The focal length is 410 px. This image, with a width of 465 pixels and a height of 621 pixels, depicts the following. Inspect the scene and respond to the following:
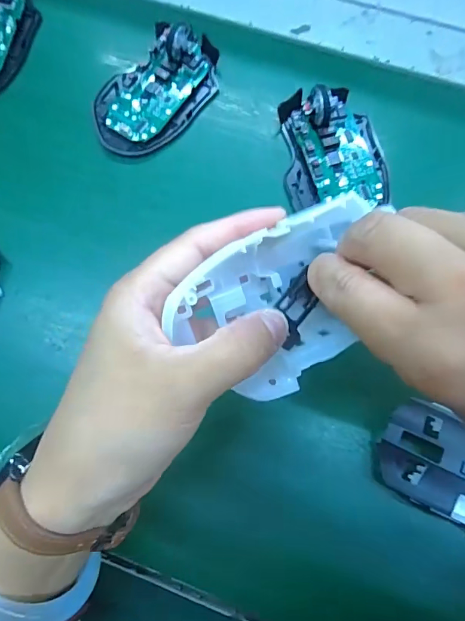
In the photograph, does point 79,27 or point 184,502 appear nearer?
point 184,502

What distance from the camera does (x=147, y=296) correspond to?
166mm

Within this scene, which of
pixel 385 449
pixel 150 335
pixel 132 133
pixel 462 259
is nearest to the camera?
pixel 462 259

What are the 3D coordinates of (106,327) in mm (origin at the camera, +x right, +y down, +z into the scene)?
(-49, 7, 160)

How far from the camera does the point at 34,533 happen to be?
0.484 feet

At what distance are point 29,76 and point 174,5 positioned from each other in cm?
13.4

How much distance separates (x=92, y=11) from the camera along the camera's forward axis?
0.35 m

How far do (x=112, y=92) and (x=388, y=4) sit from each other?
241 mm

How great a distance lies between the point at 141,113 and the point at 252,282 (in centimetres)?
19.9

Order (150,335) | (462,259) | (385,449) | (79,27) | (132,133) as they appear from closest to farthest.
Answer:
1. (462,259)
2. (150,335)
3. (385,449)
4. (132,133)
5. (79,27)

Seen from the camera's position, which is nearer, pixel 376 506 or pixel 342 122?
pixel 376 506

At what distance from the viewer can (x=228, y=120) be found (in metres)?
0.33

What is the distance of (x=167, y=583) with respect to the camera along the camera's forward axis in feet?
0.83

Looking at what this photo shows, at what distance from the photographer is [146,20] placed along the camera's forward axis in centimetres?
34.6

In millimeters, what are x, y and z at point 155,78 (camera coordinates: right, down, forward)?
(-61, -181, 322)

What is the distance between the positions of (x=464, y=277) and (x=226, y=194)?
249 millimetres

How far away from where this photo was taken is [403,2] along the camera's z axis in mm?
343

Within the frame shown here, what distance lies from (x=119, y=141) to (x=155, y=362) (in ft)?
0.76

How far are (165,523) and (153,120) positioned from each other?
28.5 centimetres

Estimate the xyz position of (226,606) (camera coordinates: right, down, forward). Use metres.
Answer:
(-0.003, 0.178, 0.248)

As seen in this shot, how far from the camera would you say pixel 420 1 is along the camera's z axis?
343 millimetres

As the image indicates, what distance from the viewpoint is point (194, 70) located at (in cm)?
32.5

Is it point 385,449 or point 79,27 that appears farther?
point 79,27
